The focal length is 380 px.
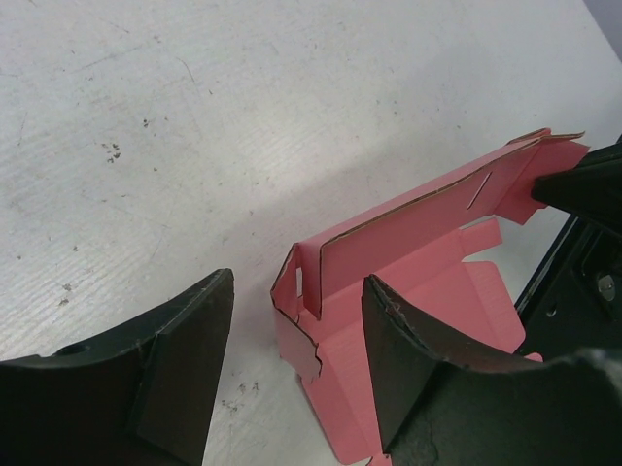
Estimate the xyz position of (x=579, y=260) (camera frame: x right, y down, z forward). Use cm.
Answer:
(27.1, 2.3, 37.8)

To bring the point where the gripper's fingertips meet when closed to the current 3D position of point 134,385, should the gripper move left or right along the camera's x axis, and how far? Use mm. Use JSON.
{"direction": "left", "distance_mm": 27}

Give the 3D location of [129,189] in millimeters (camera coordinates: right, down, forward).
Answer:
(-98, -26, 208)

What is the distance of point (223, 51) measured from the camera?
25.3 centimetres

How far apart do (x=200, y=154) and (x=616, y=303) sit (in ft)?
1.391

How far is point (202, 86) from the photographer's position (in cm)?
24.1

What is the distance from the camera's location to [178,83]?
234mm

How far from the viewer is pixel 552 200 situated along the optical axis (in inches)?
8.57

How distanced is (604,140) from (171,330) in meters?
0.559

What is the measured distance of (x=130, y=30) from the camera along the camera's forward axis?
0.228 m

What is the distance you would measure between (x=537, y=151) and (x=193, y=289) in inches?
7.78

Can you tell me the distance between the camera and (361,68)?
0.306 meters

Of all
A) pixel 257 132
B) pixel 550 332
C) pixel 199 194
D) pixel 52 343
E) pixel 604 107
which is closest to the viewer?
pixel 52 343

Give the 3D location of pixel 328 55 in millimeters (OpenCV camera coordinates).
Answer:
(15, -140, 293)

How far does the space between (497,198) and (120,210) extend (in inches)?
8.84

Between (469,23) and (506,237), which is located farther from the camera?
(469,23)

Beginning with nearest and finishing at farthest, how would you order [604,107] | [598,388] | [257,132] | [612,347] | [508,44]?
[598,388], [257,132], [612,347], [508,44], [604,107]

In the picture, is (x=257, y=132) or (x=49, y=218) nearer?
(x=49, y=218)

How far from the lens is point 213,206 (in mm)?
227

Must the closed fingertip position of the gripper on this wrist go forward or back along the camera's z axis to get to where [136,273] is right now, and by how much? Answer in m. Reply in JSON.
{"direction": "forward", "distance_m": 0.051}

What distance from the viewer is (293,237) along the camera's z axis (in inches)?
9.69

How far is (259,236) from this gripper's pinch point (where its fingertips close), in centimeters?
9.2

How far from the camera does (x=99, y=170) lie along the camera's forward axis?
8.00 inches

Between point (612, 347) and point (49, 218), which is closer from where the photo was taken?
point (49, 218)

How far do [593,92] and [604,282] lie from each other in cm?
25.7

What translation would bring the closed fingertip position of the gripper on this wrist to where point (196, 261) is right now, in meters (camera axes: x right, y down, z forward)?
(-0.058, -0.003, 0.066)

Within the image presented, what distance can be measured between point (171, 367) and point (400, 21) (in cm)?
35.7
